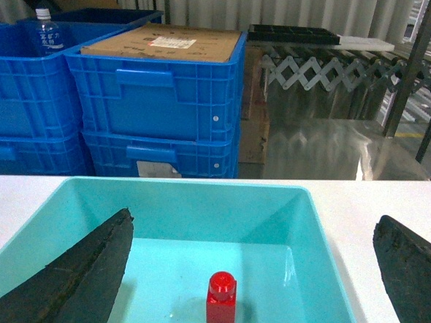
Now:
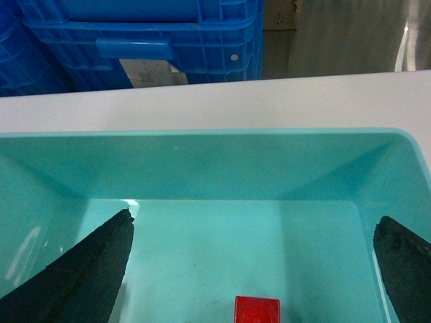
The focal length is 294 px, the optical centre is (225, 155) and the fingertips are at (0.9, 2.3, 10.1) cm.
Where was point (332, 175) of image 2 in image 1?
[271, 220]
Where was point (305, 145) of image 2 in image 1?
[253, 194]
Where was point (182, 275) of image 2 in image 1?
[173, 282]
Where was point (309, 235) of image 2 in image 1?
[258, 262]
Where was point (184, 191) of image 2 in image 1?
[179, 230]
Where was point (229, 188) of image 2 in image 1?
[208, 229]
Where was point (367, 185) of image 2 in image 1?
[292, 229]
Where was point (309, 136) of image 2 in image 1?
[254, 188]
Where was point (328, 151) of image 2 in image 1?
[266, 200]
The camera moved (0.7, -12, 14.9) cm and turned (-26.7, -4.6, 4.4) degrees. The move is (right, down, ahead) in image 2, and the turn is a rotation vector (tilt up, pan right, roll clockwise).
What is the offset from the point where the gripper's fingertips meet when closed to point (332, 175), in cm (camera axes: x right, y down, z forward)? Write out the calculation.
Match in image 1: (271, 220)
Lens distortion: small
With the camera's turn undone = (271, 220) rotated by (26.7, 4.6, -4.4) degrees = (296, 76)
Shift in y = 76 - 175 = -99 px
Pixels from centre = 76 - 155 = -79 px
Depth = (focal length · move down - pixels from centre · move ahead) / shift = (294 · (-12) - (-79) · 14.9) / (-99) = (-3528 - (-1177.1)) / (-99) = -2350.9 / (-99) = 23.7 cm
Right of the camera = (x - centre x) · depth / focal length = (332 - 225) · 23.7 / 294 = 8.6 cm
Down from the camera = (y - centre y) · depth / focal length = (175 - 155) · 23.7 / 294 = 1.6 cm
Offset = (right, down, depth) - fingertips = (8.6, 1.6, 23.7) - (0.9, 2.3, 10.1) = (7.7, -0.7, 13.6) cm
Would closing now pinch that exact spot? no
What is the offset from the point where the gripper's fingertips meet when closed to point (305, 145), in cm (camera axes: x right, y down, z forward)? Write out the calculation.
Match in image 1: (253, 194)
Lens distortion: small
With the camera's turn undone = (253, 194) rotated by (26.7, 4.6, -4.4) degrees = (277, 49)
Shift in y = 49 - 145 = -96 px
Pixels from centre = 49 - 155 = -106 px
Depth = (focal length · move down - pixels from centre · move ahead) / shift = (294 · (-12) - (-106) · 14.9) / (-96) = (-3528 - (-1579.4)) / (-96) = -1948.6 / (-96) = 20.3 cm
Right of the camera = (x - centre x) · depth / focal length = (305 - 225) · 20.3 / 294 = 5.5 cm
Down from the camera = (y - centre y) · depth / focal length = (145 - 155) · 20.3 / 294 = -0.7 cm
Offset = (right, down, depth) - fingertips = (5.5, -0.7, 20.3) - (0.9, 2.3, 10.1) = (4.6, -3.0, 10.2) cm
Would closing now pinch that exact spot? no
